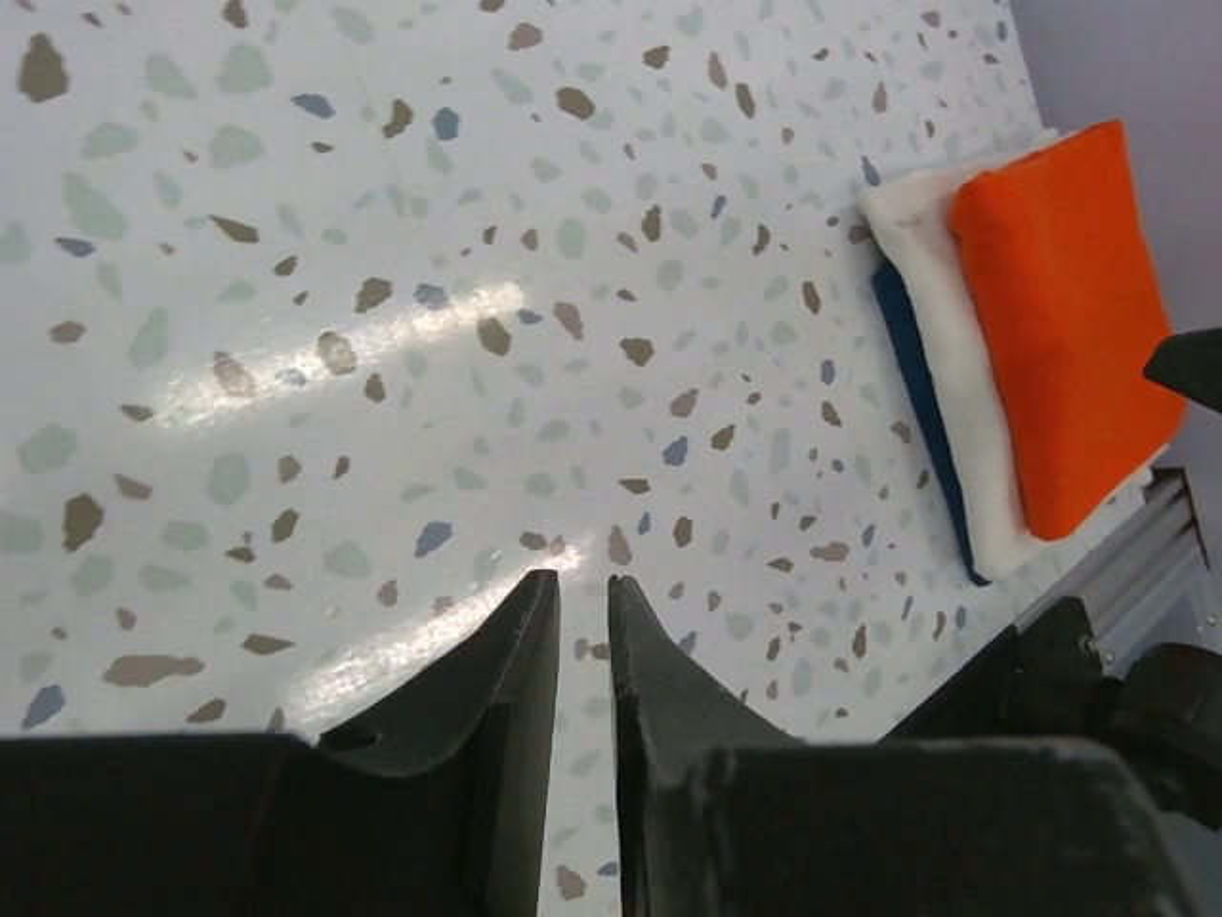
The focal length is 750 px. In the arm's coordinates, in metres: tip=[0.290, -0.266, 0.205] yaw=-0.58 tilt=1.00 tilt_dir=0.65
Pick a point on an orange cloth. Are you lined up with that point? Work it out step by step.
Orange cloth: pixel (1058, 268)
Going straight down, the gripper lands at: (385, 551)
Offset right in the image ≈ 0.354 m
Offset up in the image ≈ 0.159 m
Image right, in the arm's axes = (cos(yaw), sin(yaw)) = (cos(-0.58), sin(-0.58)) = (0.836, -0.548)
Image up, in the arm's axes = (-sin(yaw), cos(yaw)) = (0.548, 0.836)
Move = offset right × image right + offset up × image up = 0.354 × (0.836, -0.548) + 0.159 × (0.548, 0.836) = (0.383, -0.061) m
New position = tip + move = (0.290, -0.266) + (0.383, -0.061) = (0.673, -0.327) m
Distance to move = √(0.383² + (-0.061)²) = 0.388 m
Lined up (within 0.02 m)? 0.388 ≥ 0.02, so no
